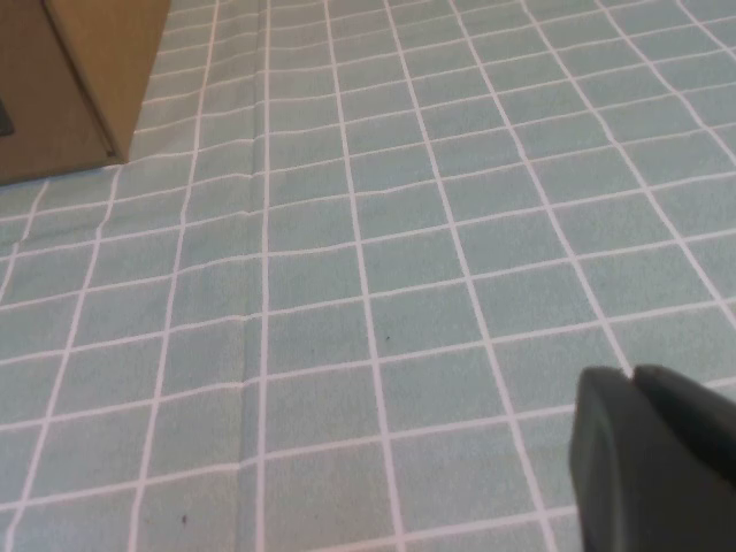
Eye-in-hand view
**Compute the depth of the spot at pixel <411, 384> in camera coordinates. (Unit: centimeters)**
27.7 centimeters

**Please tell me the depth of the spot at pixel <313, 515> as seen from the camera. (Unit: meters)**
0.243 meters

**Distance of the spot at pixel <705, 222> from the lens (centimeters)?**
31.3 centimeters

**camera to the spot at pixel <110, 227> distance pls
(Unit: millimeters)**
392 millimeters

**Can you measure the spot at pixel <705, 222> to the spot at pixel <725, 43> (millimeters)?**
167 millimeters

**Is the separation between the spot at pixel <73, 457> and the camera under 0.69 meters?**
yes

